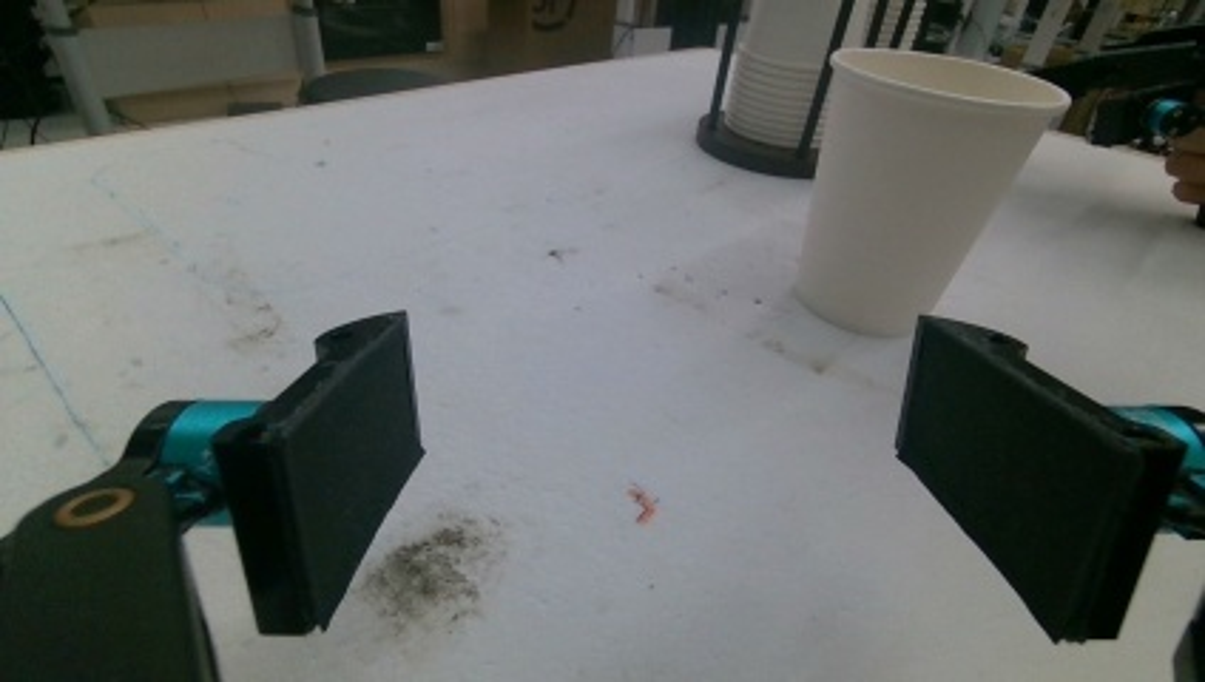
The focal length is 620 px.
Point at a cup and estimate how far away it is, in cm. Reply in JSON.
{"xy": [916, 183], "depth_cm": 20.2}
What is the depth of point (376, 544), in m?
0.145
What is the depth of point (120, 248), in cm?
24.2
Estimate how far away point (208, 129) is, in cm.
35.5
